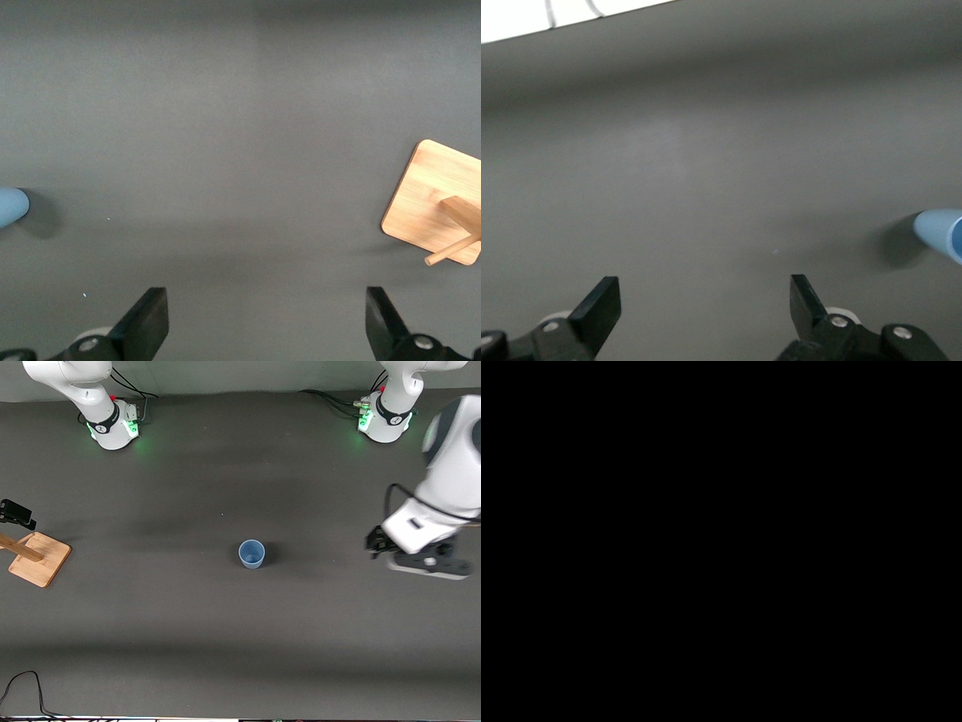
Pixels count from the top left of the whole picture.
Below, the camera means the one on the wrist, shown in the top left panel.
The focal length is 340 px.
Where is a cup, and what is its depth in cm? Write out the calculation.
Position in the image: (13, 206)
Edges: (16, 187), (16, 221)
Size in the image = 221 - 187 = 34 px
Real size ≈ 5.8 cm
Depth = focal length * real size / size in the image = 340 * 5.8 / 34 = 58.0 cm
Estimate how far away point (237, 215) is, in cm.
57.1
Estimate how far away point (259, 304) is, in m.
0.594
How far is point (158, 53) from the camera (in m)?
0.537
